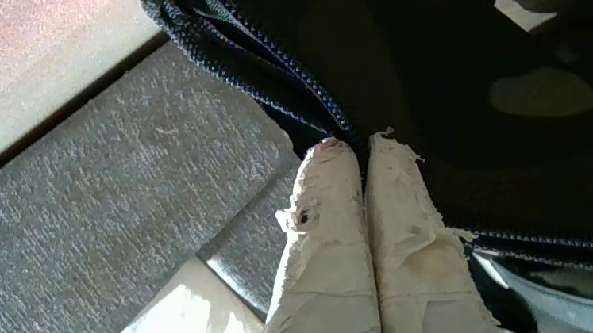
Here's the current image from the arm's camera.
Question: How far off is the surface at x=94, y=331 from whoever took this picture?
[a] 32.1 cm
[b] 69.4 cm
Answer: b

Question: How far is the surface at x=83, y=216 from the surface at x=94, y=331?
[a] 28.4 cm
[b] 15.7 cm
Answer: b

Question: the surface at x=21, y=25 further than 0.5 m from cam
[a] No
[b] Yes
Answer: a

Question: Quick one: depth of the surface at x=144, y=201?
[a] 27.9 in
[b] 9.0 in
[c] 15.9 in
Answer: a

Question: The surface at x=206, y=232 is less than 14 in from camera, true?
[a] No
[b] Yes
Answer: a

